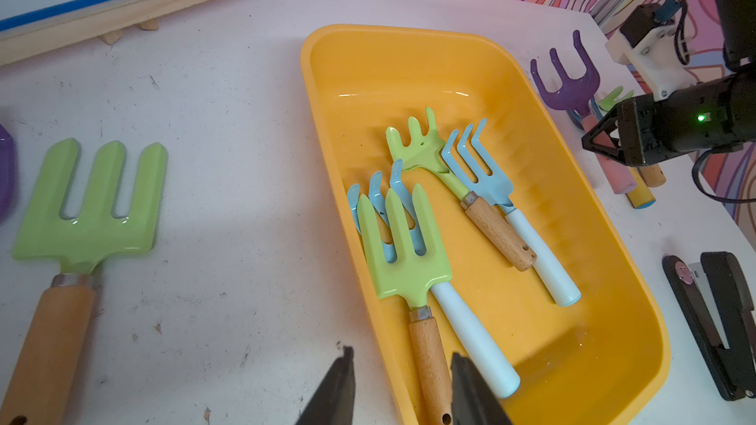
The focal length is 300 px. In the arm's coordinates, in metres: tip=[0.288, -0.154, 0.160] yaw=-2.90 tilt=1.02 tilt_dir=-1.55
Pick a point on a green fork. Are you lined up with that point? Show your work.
Green fork: at (81, 240)
Where the gripper would land if it went straight down: (332, 380)
Error right in the picture ≈ -0.174 m
Error up in the picture ≈ 0.075 m
Picture right, in the arm's axes = (cos(yaw), sin(yaw)) = (cos(-2.90), sin(-2.90)) = (-0.971, -0.239)
Picture up, in the arm's axes = (-sin(yaw), cos(yaw)) = (0.239, -0.971)
Move = error right × picture right + error up × picture up = -0.174 × (-0.971, -0.239) + 0.075 × (0.239, -0.971) = (0.187, -0.031) m
Goal = tip + move = (0.288, -0.154) + (0.187, -0.031) = (0.475, -0.185) m
Distance to move = √(0.187² + (-0.031)²) = 0.190 m
Lined up (within 0.02 m)? 0.190 ≥ 0.02, so no
